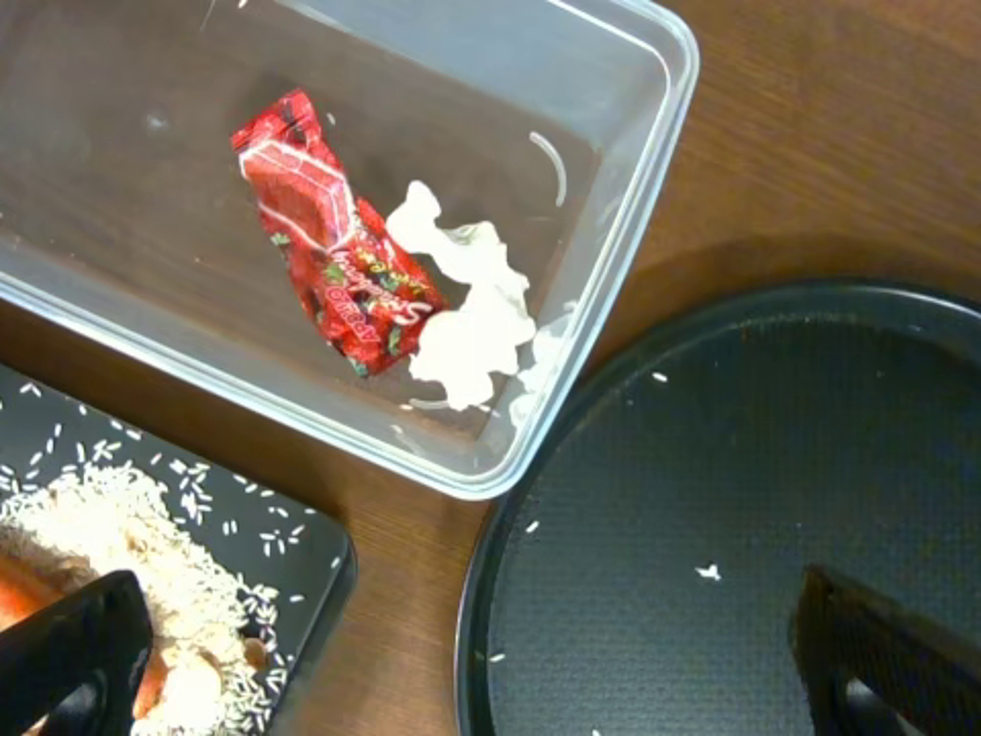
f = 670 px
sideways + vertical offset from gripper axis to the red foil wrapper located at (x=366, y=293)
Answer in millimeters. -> The sideways and vertical offset from the gripper's axis to the red foil wrapper located at (x=366, y=293) is 51 mm to the left and 33 mm down.
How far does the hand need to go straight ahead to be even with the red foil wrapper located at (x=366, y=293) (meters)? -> Looks like 0.226 m.
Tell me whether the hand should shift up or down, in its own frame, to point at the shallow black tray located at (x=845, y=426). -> To aim directly at the shallow black tray located at (x=845, y=426), the end effector must shift, in its own frame, down.
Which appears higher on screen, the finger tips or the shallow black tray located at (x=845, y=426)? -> The shallow black tray located at (x=845, y=426) is higher in the photo.
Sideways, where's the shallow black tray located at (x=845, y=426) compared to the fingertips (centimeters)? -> Best guess: 18.2 cm to the right.
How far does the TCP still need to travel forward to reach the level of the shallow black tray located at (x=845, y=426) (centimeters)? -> I'd say 21.0 cm.
